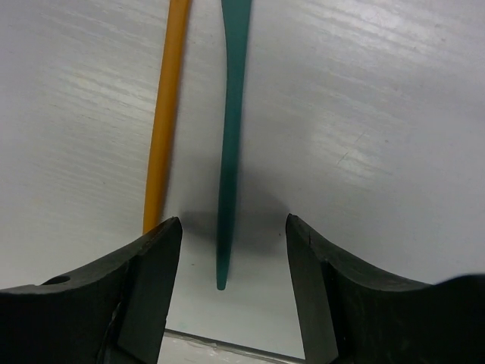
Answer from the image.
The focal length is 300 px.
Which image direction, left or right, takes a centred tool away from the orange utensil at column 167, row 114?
Right.
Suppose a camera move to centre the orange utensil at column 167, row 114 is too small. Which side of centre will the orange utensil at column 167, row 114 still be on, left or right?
Left.
